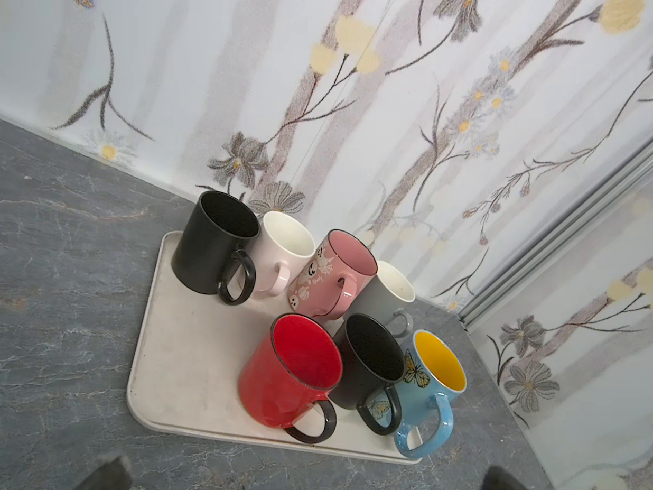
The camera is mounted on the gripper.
Assuming grippers parked at each side edge of the image and the closer one picks things up, will the left gripper pick up the black mug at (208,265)? yes
If this photo were placed immediately to the right of another photo, would the black mug be closer to the join than to this photo's outer edge? yes
